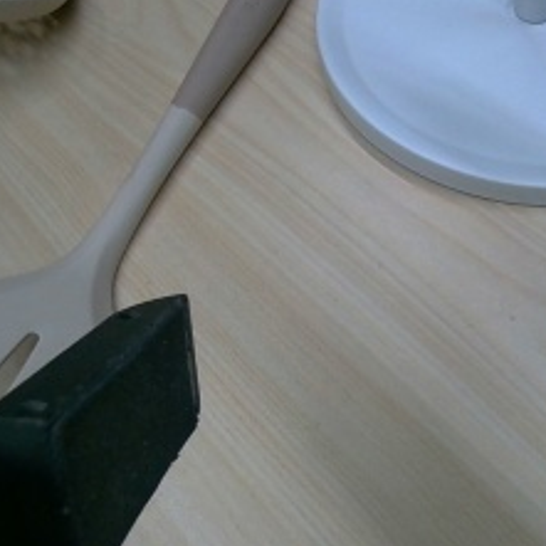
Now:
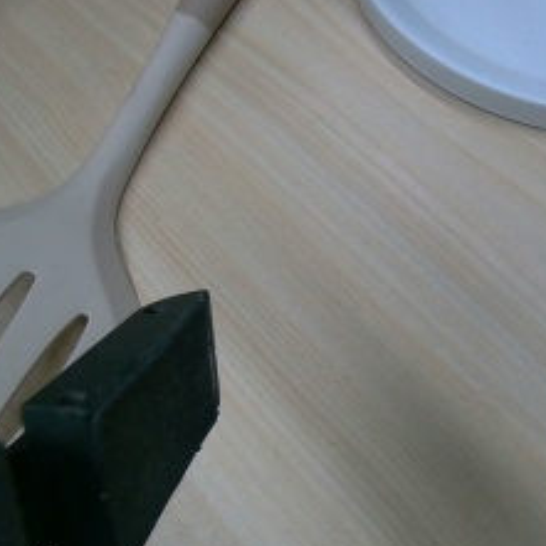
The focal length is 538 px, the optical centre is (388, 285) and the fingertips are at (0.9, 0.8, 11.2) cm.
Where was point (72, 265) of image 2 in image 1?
[73, 325]
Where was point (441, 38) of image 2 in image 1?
[401, 124]
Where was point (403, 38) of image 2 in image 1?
[369, 124]
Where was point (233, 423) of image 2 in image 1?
[213, 467]
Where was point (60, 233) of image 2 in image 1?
[63, 298]
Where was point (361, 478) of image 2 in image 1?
[330, 516]
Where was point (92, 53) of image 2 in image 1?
[98, 140]
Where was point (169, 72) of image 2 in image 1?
[164, 156]
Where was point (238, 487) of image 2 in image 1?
[216, 527]
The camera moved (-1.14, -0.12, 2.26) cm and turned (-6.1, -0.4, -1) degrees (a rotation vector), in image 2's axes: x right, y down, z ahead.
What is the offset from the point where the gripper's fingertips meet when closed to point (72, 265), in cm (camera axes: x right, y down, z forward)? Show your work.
Match in image 1: (73, 325)
Lens distortion: small
With the camera's turn undone = (73, 325) rotated by (6.1, 0.4, 1) degrees = (78, 262)
Shift in x = 78 - 72 = 6 px, too small to triangulate
Depth by eye: about 17.9 cm
Right of the camera = (x - centre x) * depth / focal length = (72 - 388) * 17.9 / 538 = -10.5 cm
Down from the camera = (y - centre y) * depth / focal length = (265 - 285) * 17.9 / 538 = -0.7 cm
From the fingertips = (right, down, depth) - fingertips = (-10.5, -0.7, 17.9) - (0.9, 0.8, 11.2) = (-11.4, -1.5, 6.7) cm
Would closing now pinch that exact spot? no
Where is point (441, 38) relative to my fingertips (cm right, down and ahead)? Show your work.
Match in image 1: (401, 124)
Lens distortion: small
With the camera's turn undone = (401, 124) rotated by (6.1, 0.4, 1) degrees = (409, 60)
Shift in x = 409 - 441 = -32 px
Pixels from centre = 409 - 388 = 21 px
Depth = (focal length * move right - pixels from centre * move ahead) / shift = (538 * (-1.14) - 21 * 2.26) / (-32) = (-613.32 - 47.46) / (-32) = -660.78 / (-32) = 20.6 cm
Right of the camera = (x - centre x) * depth / focal length = (441 - 388) * 20.6 / 538 = 2.0 cm
Down from the camera = (y - centre y) * depth / focal length = (38 - 285) * 20.6 / 538 = -9.5 cm
From the fingertips = (right, down, depth) - fingertips = (2.0, -9.5, 20.6) - (0.9, 0.8, 11.2) = (1.1, -10.3, 9.4) cm
Would closing now pinch that exact spot? no
